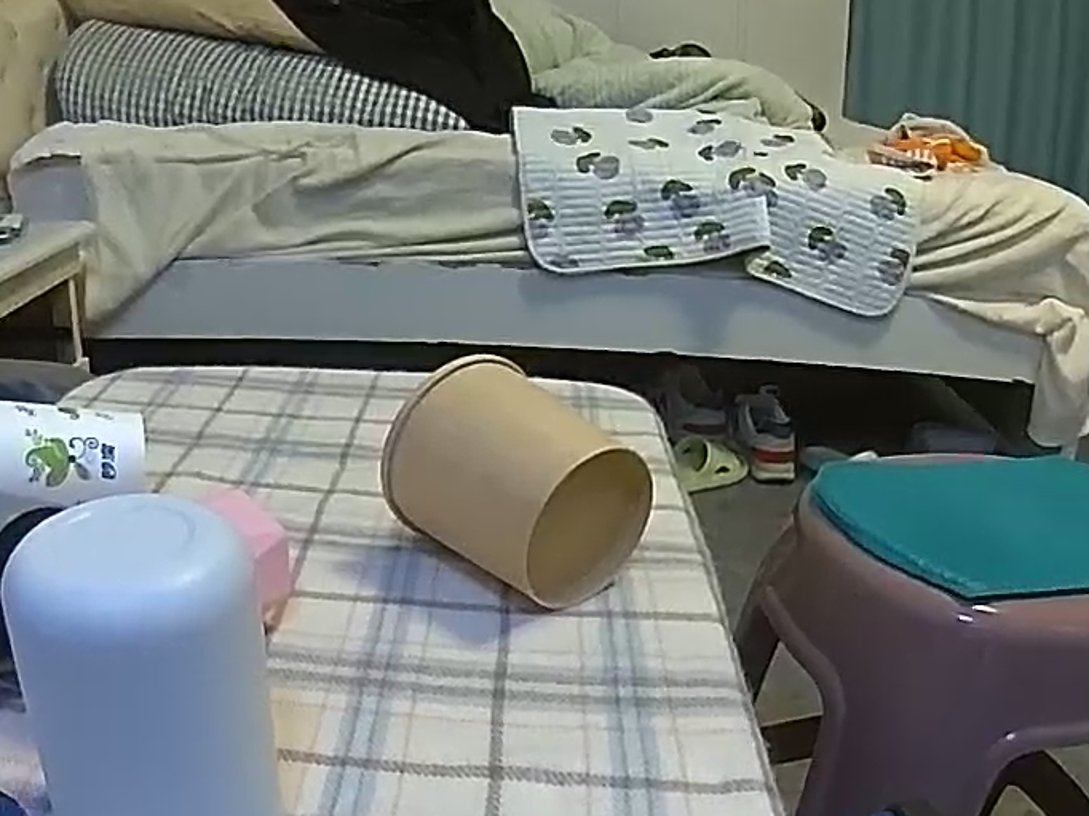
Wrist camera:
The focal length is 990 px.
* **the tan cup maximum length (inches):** 4.5
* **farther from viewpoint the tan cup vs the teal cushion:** teal cushion
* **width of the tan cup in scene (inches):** 3.1
